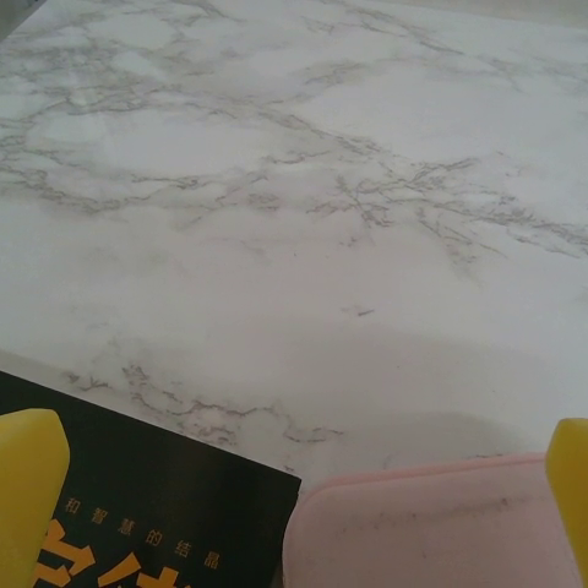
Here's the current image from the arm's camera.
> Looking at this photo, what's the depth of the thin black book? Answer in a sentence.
The camera is 5.0 inches from the thin black book.
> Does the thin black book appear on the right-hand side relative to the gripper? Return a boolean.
False
